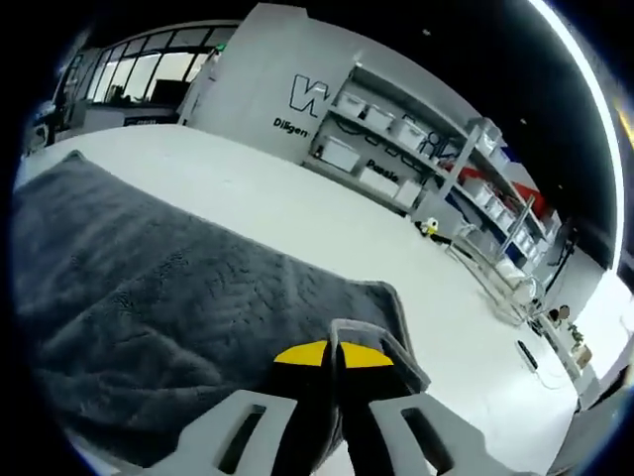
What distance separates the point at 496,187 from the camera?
2489 millimetres

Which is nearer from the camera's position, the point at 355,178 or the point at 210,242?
the point at 210,242

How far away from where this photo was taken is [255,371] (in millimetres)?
122

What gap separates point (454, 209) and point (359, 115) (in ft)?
4.62

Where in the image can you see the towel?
(149,317)

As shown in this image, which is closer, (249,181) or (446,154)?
(249,181)

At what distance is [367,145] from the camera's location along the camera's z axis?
2.35 m

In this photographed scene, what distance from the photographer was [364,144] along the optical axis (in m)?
2.35

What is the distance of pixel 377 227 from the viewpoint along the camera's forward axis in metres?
0.61

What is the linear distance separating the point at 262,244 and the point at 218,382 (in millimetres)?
187

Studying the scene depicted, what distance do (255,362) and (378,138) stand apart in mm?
2688

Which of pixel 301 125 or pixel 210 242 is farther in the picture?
pixel 301 125

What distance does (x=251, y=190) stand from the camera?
41.0 centimetres

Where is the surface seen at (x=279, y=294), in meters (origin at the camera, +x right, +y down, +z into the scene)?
(-0.049, 0.046, 0.202)

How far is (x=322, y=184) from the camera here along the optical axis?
2.569ft

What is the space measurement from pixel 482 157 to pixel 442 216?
104.2 cm

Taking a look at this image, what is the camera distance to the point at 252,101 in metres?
1.99

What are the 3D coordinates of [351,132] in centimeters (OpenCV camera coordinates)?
(26.9, -140.7, 228.1)
